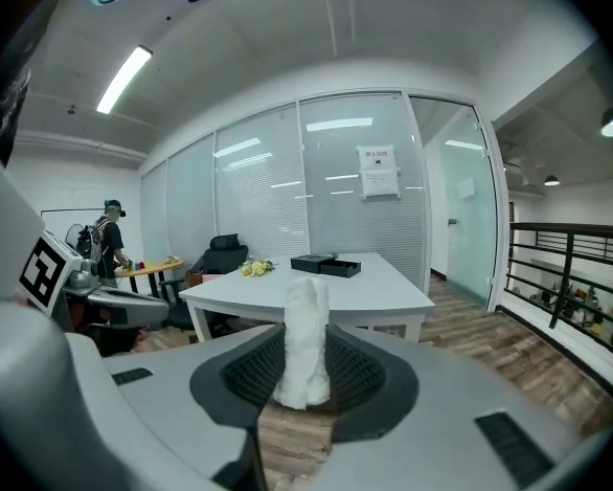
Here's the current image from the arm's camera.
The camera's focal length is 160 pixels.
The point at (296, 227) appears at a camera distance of 1.543 metres.
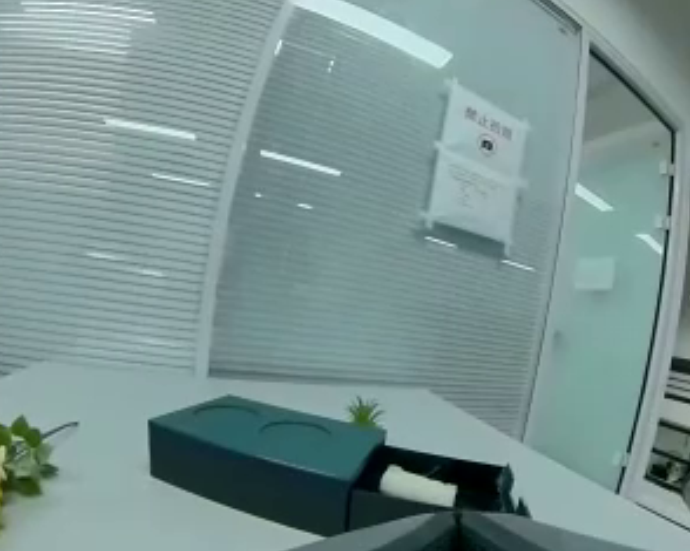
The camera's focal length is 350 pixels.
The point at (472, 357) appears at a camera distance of 1.117 metres.
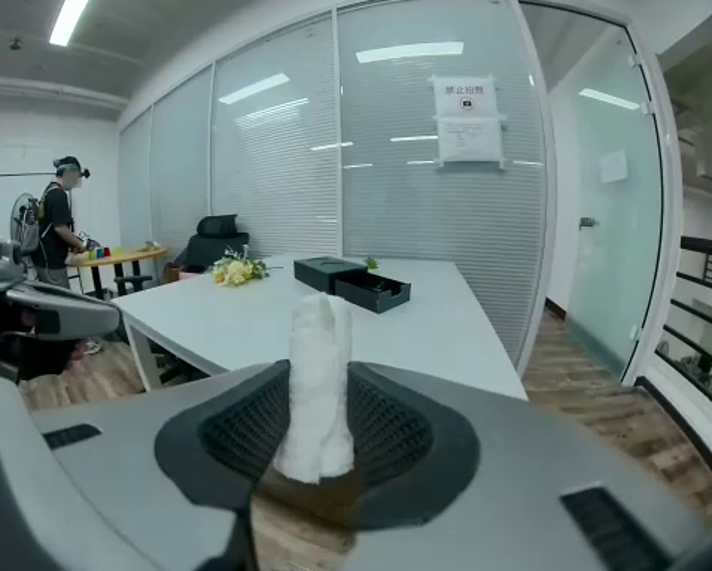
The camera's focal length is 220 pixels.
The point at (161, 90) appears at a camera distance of 1.337 metres.
